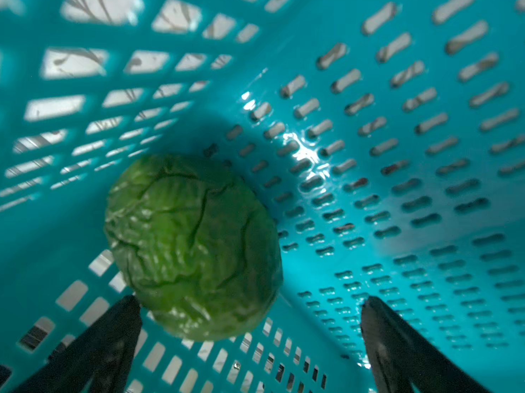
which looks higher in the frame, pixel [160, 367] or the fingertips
The fingertips.

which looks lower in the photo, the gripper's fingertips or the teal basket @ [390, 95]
The gripper's fingertips.

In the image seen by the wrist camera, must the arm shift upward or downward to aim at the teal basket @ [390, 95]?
Up.

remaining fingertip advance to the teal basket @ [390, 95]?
0.024m.

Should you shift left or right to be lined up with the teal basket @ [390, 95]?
Right.

